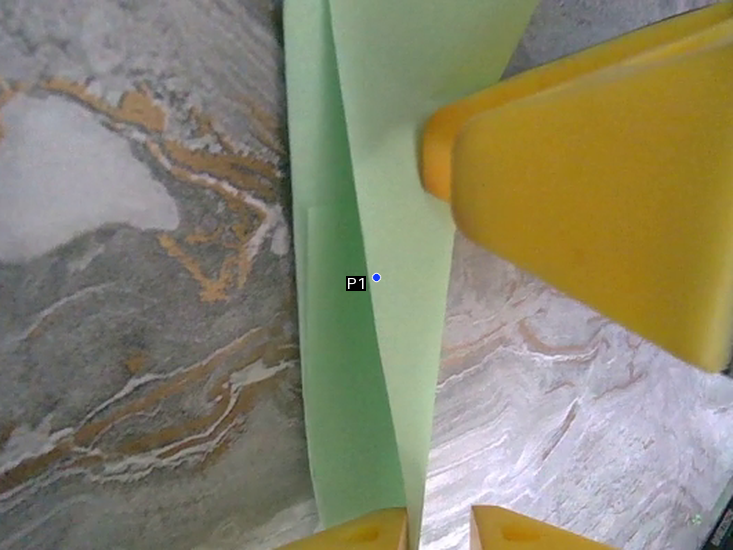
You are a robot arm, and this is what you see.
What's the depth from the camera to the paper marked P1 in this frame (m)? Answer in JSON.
{"answer_m": 0.101}

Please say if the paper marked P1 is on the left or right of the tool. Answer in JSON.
{"answer": "left"}

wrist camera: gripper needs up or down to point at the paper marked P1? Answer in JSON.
{"answer": "up"}

